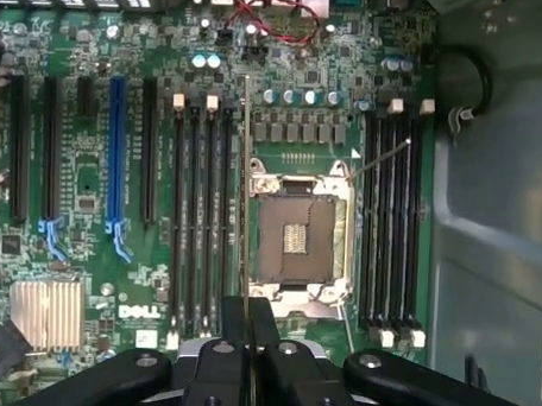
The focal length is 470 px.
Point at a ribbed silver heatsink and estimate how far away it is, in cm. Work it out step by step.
Pixel: (46, 311)
Endpoints: (10, 314), (83, 314)
Span in the image = 83 − 10 = 73 px
Actual span ≈ 4.6 cm
Distance = focal length × actual span ÷ span in the image = 470 × 4.6 ÷ 73 = 29.6 cm
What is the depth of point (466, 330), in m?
0.273
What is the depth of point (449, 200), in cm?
29.8
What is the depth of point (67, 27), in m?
0.299
